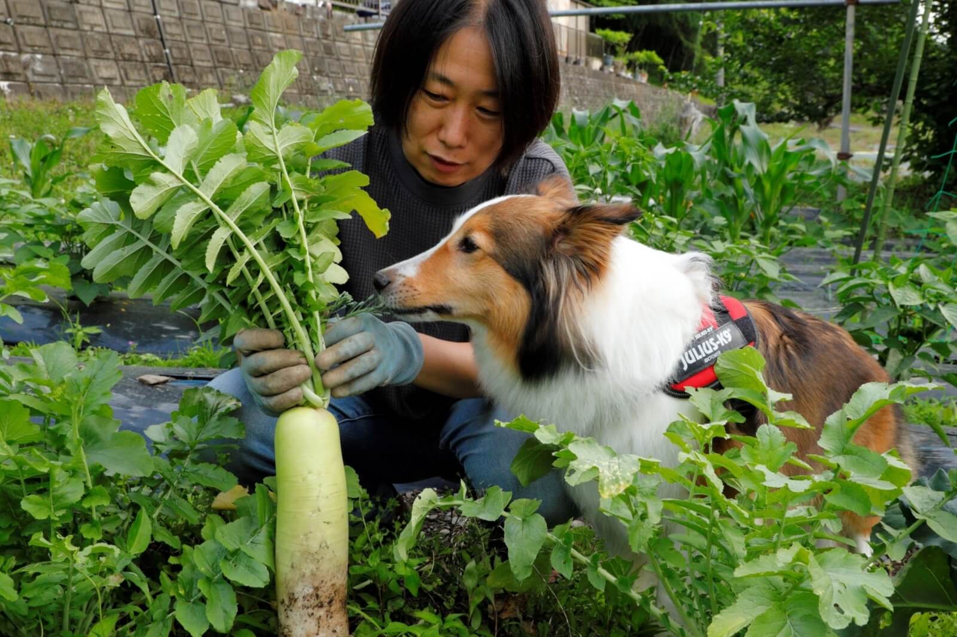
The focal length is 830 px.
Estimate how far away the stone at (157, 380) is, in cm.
361.5
